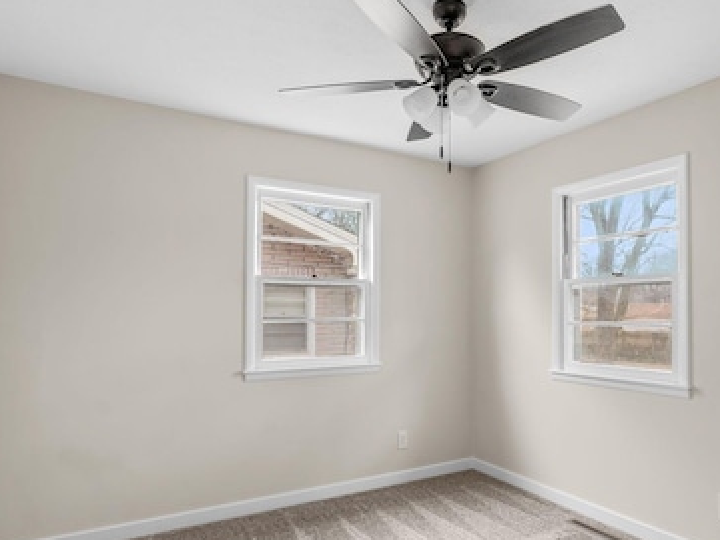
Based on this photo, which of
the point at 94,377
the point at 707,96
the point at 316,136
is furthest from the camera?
the point at 316,136

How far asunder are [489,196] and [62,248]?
9.67 ft

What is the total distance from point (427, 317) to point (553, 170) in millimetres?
1472

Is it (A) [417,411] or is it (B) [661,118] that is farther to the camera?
(A) [417,411]

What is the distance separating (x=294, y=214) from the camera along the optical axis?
13.2ft

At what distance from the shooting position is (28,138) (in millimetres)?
3233

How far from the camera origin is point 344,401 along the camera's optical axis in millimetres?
3947

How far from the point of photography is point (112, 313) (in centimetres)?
336

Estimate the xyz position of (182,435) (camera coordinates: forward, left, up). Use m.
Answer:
(3.46, 1.06, -1.03)

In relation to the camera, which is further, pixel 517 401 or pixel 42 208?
pixel 517 401

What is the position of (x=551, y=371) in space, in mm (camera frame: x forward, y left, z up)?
(3685, -1362, -722)

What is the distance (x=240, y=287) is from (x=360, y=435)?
4.47 feet

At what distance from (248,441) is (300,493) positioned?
20.4 inches

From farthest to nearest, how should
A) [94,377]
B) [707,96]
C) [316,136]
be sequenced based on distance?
[316,136] > [94,377] > [707,96]

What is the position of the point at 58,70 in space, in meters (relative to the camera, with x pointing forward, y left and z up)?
(3.12, 1.51, 1.01)

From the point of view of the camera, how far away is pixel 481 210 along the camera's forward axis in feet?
14.7

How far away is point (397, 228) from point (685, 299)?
2120 millimetres

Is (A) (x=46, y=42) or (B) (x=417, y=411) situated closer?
(A) (x=46, y=42)

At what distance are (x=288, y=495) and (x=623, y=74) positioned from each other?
10.7 feet

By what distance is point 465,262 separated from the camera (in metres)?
4.54

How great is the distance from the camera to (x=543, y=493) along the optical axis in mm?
3656

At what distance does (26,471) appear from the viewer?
3.10 meters

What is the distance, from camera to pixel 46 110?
3282mm
